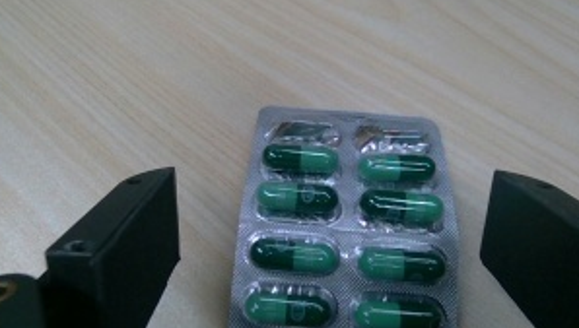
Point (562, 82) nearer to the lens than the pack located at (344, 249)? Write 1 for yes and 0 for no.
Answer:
0
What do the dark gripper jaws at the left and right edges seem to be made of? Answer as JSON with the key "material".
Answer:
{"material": "plastic"}
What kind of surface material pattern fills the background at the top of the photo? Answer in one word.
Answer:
Wood
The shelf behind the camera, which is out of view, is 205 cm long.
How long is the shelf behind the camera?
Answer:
The shelf behind the camera is 205 cm long.
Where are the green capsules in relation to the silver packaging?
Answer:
The green capsules are in the silver packaging.
